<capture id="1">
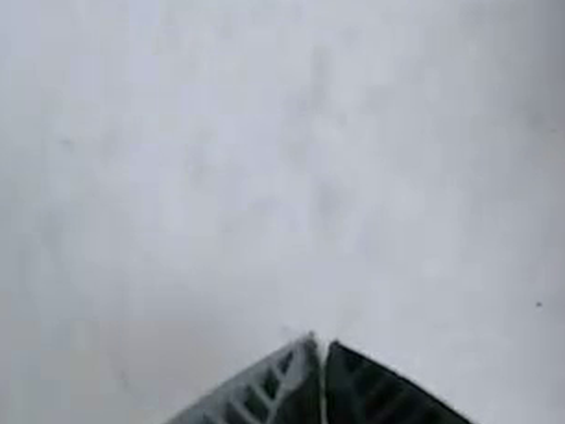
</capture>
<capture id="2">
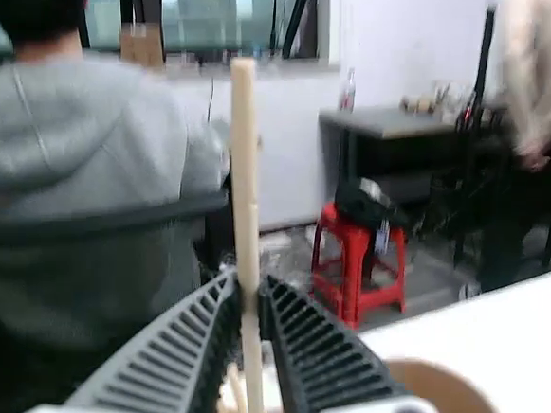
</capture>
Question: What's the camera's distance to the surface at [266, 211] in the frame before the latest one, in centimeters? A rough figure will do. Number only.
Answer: 19

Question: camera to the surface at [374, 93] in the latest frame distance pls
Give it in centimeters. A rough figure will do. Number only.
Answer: 236

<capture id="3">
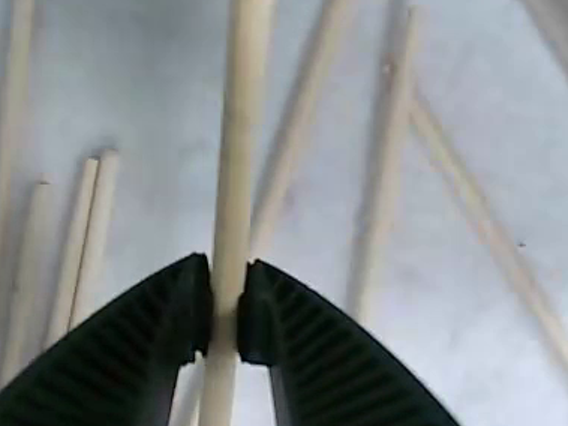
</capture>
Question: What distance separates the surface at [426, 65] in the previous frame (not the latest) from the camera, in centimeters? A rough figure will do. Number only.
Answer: 243

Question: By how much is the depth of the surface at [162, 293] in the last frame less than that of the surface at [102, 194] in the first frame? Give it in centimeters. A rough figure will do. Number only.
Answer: 8

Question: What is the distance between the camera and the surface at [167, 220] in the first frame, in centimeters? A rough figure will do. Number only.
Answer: 19

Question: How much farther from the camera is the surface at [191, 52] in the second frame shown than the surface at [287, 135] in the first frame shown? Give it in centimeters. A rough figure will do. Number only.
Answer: 190

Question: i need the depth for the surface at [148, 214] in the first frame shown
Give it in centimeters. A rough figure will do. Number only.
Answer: 20

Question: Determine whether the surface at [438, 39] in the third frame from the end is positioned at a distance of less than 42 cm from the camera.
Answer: Yes.

